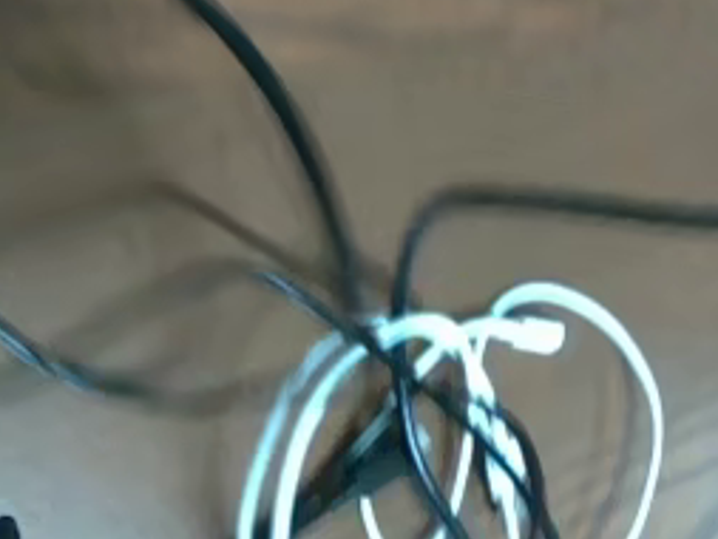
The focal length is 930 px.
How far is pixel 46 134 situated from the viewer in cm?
23.3

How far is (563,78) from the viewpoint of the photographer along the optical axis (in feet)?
1.073

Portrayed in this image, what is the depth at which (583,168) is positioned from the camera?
328 millimetres

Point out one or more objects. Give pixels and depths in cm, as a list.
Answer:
- white coil (446, 472): 28.5 cm

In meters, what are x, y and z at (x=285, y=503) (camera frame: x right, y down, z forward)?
(-0.020, 0.064, 0.256)

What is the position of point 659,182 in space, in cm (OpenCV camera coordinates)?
(11.5, -3.3, 34.7)

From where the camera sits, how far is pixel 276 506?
255 millimetres

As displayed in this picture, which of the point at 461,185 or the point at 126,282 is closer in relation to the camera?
the point at 126,282

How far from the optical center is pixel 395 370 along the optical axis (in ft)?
0.913

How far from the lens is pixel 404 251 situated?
28.5cm

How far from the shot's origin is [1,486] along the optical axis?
0.219 meters

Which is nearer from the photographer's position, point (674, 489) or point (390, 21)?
point (390, 21)

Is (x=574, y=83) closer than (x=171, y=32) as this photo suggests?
No

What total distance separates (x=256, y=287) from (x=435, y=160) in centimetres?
7.5

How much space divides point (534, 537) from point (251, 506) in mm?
101

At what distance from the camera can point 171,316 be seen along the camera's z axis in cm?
24.4

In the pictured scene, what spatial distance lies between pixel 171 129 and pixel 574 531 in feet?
0.607

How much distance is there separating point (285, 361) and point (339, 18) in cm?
10.6
